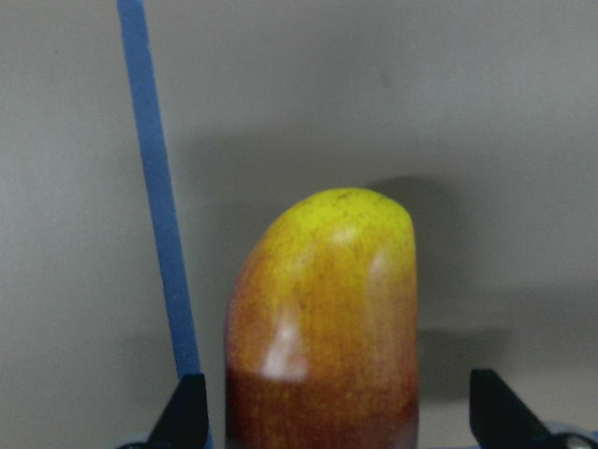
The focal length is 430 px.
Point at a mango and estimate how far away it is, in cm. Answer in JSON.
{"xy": [323, 327], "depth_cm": 11.7}
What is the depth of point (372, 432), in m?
0.121
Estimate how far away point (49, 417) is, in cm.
18.1
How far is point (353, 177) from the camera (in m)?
0.165
